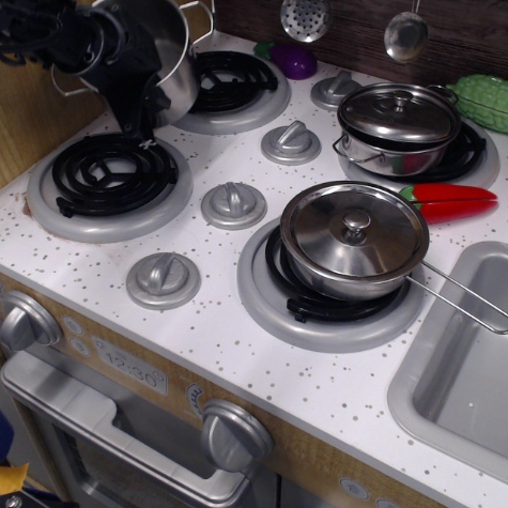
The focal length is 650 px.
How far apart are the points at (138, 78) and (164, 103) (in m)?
0.045
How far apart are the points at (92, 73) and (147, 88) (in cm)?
5.0
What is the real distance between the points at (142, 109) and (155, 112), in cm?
4.2
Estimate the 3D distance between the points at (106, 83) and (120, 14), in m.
0.052
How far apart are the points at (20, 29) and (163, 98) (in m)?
0.154
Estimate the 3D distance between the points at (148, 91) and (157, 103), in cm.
1.6
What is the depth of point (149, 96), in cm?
46.9
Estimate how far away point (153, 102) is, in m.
0.477
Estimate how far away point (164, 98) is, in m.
0.497
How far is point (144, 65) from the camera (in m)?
0.438
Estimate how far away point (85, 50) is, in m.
0.409
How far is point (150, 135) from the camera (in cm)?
46.4
